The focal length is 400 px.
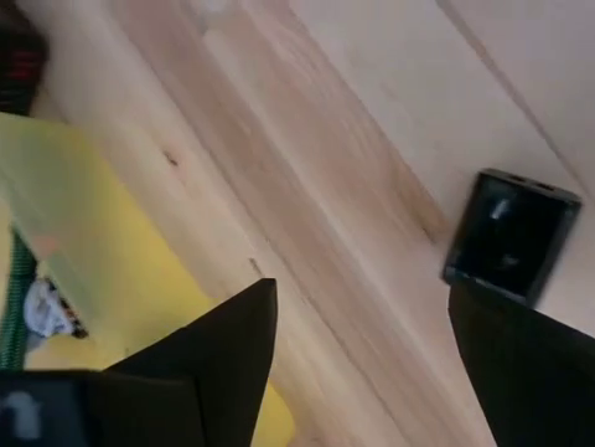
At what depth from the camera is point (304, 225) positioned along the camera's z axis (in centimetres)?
18.9

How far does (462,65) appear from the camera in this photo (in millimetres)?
142

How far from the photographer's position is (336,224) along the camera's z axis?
0.180m

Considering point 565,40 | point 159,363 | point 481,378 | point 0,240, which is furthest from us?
point 0,240

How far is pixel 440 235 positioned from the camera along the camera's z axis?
0.157 meters

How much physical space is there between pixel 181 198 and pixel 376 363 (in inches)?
5.29

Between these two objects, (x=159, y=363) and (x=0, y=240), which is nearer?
(x=159, y=363)

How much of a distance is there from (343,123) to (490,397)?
12.1cm

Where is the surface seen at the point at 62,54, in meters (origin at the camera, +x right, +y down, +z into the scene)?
(-0.142, -0.103, 0.255)

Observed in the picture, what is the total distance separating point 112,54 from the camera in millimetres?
233

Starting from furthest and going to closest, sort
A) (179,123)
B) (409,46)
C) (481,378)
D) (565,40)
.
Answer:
1. (179,123)
2. (409,46)
3. (565,40)
4. (481,378)

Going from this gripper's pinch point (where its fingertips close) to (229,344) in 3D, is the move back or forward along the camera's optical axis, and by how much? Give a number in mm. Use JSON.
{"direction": "back", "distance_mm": 37}

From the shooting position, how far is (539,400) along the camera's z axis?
6.5 centimetres

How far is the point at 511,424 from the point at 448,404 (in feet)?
0.343

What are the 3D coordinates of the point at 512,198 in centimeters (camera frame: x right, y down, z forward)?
(6.3, -0.8, 11.3)

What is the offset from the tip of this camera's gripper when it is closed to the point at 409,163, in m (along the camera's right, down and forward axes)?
(0.026, -0.044, 0.050)

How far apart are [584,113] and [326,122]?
9.6 cm

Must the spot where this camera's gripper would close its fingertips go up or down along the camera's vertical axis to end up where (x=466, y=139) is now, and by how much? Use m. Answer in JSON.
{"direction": "up", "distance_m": 0.051}

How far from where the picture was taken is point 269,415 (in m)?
0.203

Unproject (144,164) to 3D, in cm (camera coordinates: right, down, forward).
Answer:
(-8.7, -3.4, 23.7)

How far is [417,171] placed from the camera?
0.516 feet

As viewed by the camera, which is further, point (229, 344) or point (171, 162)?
point (171, 162)

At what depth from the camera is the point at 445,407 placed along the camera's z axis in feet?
0.553

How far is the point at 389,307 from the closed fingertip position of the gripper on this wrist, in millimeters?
71

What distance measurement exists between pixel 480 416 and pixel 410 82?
0.140 meters

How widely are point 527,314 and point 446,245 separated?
3.17 inches

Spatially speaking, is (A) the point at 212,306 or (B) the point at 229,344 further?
(A) the point at 212,306
